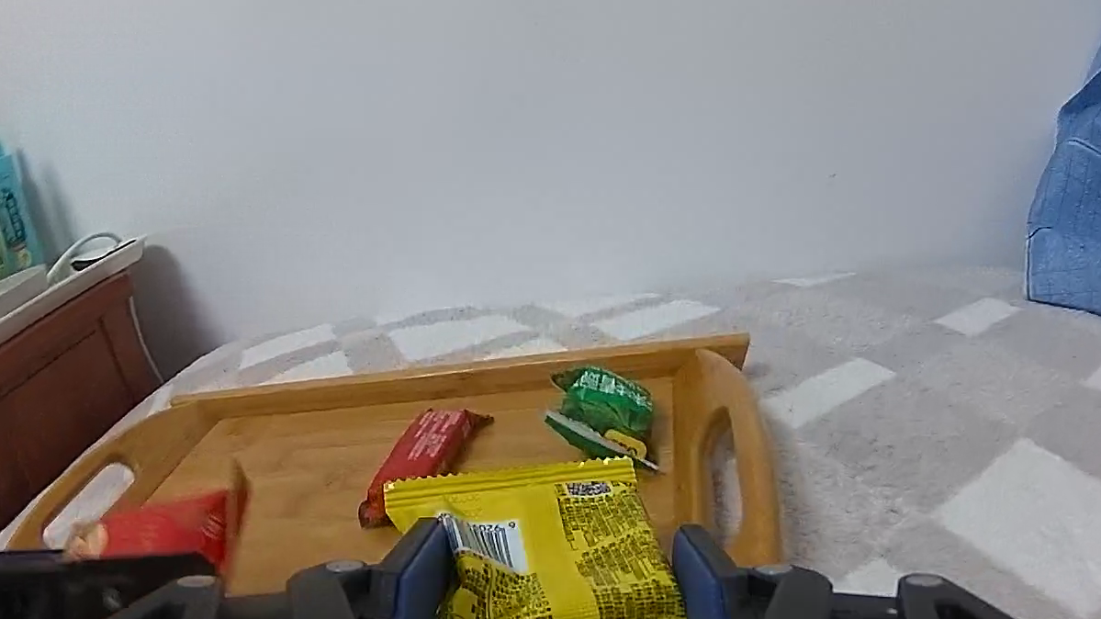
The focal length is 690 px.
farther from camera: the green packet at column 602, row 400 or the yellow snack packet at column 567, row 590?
Probably the green packet.

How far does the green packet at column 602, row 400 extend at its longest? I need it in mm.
around 50 millimeters

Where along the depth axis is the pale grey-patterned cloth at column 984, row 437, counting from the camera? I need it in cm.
I'd say 28.0 centimeters.

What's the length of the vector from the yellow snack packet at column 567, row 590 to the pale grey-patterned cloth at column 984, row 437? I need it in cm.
About 25.2 centimeters, straight-line.

